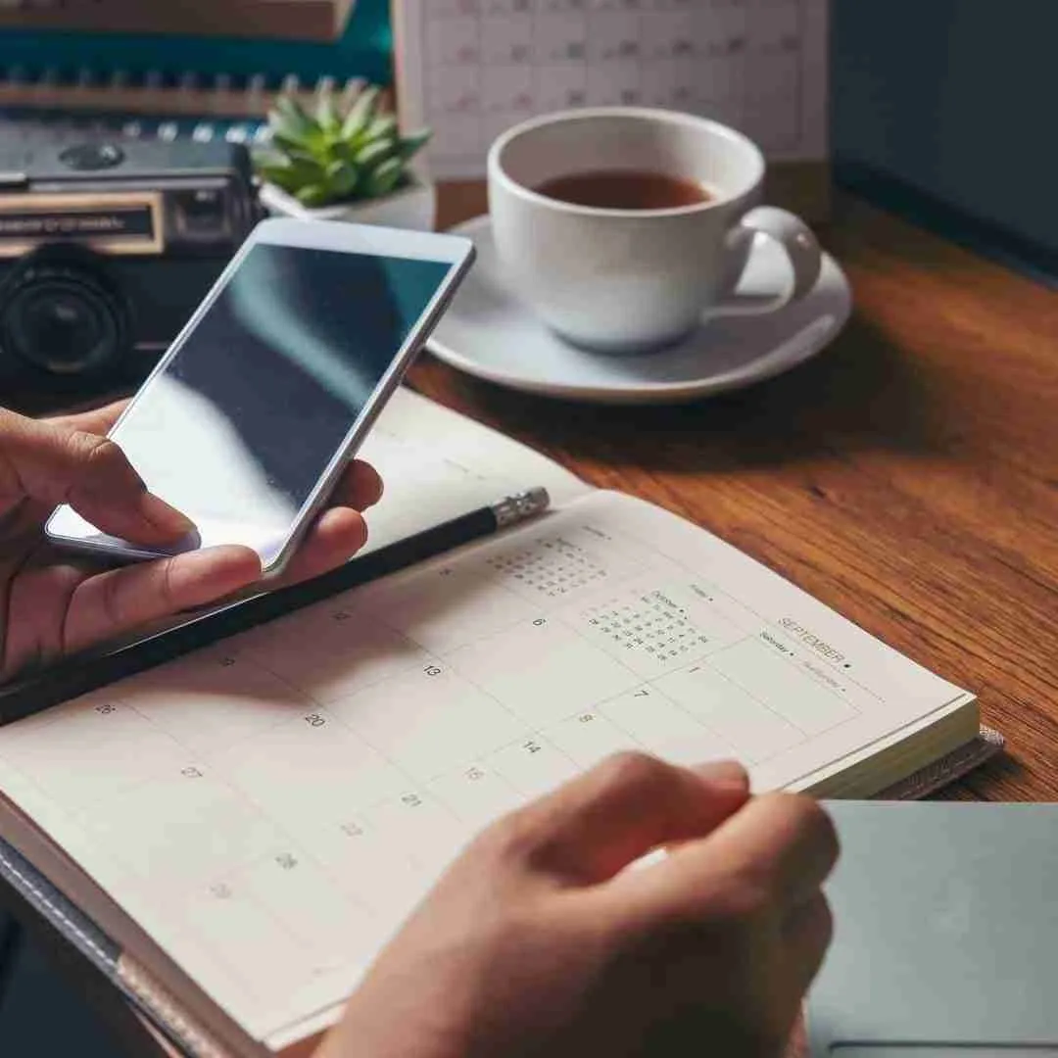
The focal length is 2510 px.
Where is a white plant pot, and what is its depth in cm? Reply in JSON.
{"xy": [364, 213], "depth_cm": 90.9}
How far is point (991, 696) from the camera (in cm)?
74.1
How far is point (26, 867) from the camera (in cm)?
68.1
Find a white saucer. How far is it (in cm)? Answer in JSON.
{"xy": [644, 375], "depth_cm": 88.5}
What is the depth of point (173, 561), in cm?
73.5
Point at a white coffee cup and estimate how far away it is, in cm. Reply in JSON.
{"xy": [635, 247], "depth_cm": 86.0}
